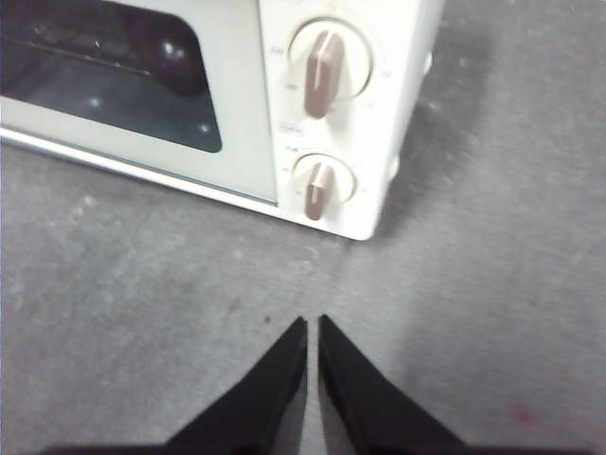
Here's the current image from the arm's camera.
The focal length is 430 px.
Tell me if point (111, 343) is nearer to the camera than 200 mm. No.
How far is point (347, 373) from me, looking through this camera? 86 mm.
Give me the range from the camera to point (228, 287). 289 mm.
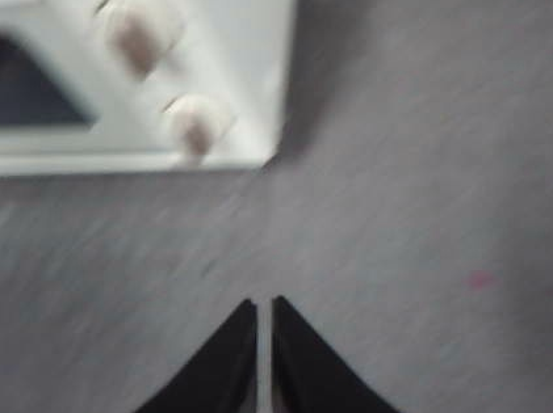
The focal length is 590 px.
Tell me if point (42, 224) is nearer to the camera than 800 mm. Yes.
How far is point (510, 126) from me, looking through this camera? 370 mm.
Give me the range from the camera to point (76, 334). 368 mm.
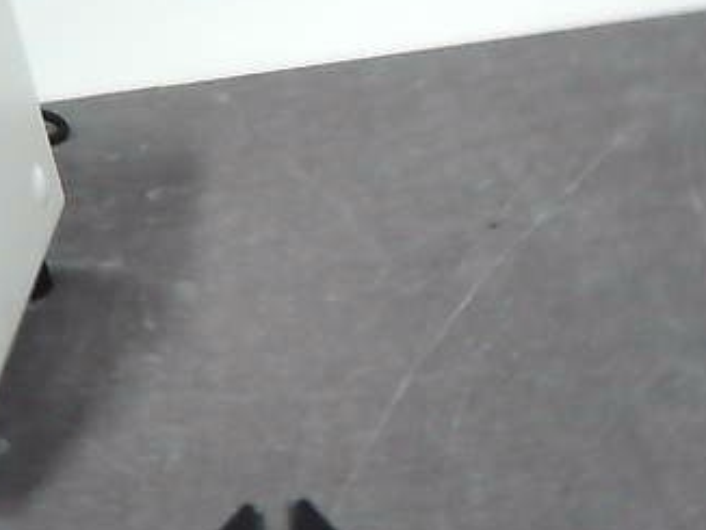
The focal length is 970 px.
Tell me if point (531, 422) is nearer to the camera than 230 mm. No.
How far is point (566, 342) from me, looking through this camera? 382 mm.
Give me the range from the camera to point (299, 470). 328 mm.
